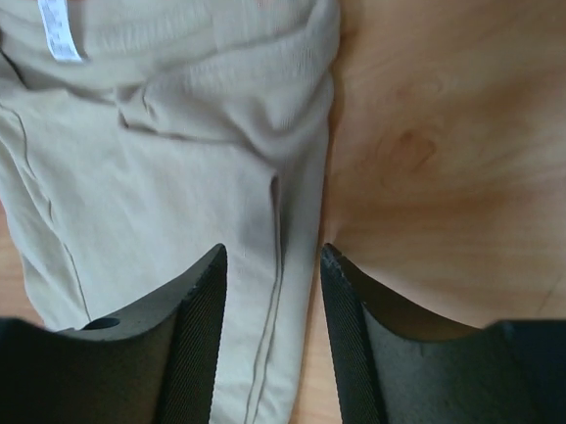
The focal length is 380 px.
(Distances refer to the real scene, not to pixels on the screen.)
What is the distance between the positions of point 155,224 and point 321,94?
0.347 feet

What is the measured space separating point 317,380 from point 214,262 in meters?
0.093

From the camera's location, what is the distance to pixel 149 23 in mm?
158

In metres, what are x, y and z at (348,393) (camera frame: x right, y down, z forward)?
(0.017, 0.049, 0.102)

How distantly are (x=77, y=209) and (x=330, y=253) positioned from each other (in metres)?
0.162

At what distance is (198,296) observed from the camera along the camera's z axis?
0.321ft

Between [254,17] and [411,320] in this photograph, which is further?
[254,17]

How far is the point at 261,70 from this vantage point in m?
0.132

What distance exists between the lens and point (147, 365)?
0.200ft

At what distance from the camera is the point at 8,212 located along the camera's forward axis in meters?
0.248

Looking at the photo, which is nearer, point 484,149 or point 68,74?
point 484,149

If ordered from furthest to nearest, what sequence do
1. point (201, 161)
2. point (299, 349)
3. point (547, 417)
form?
point (299, 349)
point (201, 161)
point (547, 417)

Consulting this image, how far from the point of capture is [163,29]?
155 mm

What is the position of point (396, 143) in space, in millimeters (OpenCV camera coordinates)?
(37, -22, 124)

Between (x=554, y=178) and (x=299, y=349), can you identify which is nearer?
(x=554, y=178)

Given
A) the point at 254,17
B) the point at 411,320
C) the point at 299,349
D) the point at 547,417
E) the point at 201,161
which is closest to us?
the point at 547,417

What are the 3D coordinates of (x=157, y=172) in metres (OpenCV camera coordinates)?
(-0.057, -0.018, 0.169)

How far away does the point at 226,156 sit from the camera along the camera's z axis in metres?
0.147

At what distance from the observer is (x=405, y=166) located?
0.125 metres

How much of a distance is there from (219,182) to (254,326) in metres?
0.070

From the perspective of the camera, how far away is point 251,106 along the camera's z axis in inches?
5.50

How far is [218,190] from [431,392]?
0.385ft

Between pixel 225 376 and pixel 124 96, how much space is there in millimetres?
148
